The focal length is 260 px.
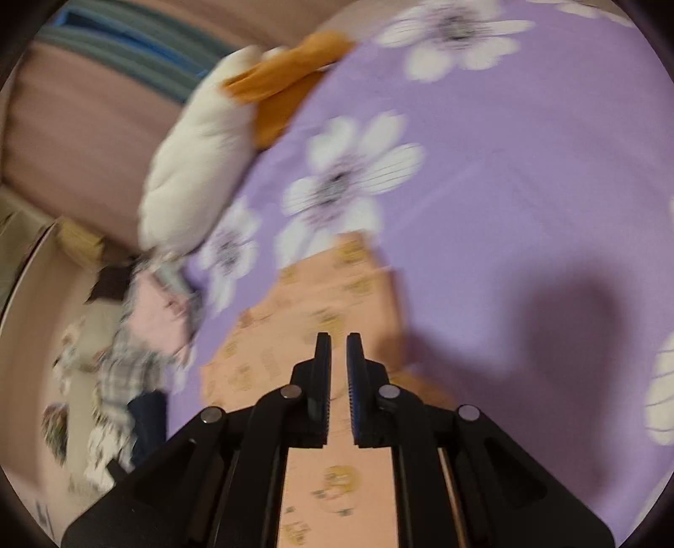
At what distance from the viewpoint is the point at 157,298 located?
55.0 cm

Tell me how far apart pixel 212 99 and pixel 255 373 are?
0.416m

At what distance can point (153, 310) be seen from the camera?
22.04 inches

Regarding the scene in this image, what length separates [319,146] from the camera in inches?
14.26

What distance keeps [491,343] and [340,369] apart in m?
0.114

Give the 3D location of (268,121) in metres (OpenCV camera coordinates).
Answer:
(-0.120, -0.267, 0.381)

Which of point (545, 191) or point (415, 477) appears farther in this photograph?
point (545, 191)

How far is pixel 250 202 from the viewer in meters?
0.444

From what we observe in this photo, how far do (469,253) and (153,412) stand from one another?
88.3cm

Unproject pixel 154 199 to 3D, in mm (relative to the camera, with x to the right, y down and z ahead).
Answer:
(-387, -161, 429)

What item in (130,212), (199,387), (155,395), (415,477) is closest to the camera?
(415,477)

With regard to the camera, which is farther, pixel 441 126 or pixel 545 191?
pixel 441 126

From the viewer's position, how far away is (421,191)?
0.681 feet

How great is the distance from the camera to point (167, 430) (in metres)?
0.560

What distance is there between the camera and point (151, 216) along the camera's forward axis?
1.497ft

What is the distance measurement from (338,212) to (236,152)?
259 mm

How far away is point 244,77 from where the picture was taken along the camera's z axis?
0.977 feet
